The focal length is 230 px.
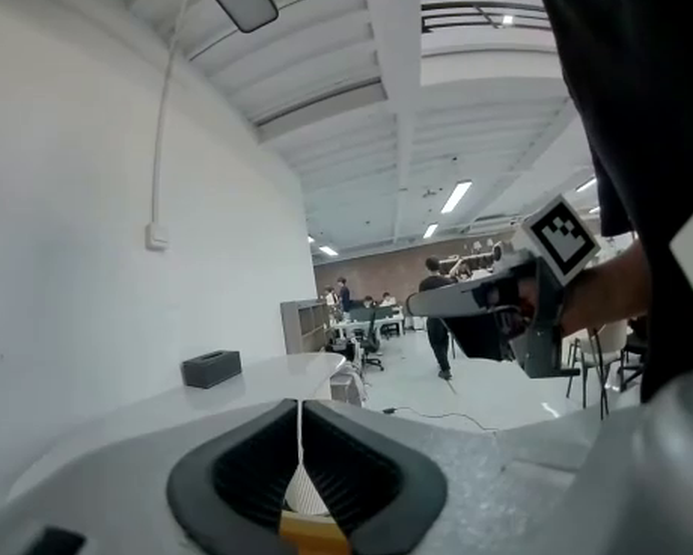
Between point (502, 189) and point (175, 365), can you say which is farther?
point (502, 189)

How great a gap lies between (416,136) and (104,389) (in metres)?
3.236

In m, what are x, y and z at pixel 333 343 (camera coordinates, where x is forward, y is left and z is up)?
(2.151, 0.114, -0.637)

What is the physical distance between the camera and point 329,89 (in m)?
1.576

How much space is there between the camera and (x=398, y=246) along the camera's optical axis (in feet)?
18.269

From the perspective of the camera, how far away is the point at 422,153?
2.821m

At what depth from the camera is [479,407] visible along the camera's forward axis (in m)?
2.063

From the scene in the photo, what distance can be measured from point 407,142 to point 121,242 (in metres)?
2.546

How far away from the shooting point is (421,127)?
7.536 ft

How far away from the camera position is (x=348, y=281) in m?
5.559

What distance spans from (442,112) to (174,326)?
288.6 centimetres

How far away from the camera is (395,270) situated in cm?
553.0

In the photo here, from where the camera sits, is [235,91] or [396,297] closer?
[235,91]

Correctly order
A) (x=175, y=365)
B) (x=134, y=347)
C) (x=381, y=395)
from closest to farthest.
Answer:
(x=134, y=347), (x=175, y=365), (x=381, y=395)

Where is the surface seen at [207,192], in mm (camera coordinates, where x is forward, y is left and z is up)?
(1003, 707, 460)

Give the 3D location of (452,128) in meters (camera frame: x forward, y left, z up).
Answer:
(2.361, -1.283, 1.707)

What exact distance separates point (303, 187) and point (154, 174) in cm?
267.2

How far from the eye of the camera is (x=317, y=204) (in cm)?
383.6

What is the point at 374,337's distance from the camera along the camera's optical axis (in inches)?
157.10

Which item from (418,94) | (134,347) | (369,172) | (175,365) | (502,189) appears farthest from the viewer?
(502,189)

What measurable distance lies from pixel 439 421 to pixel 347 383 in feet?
3.884

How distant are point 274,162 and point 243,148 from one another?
60.3 centimetres
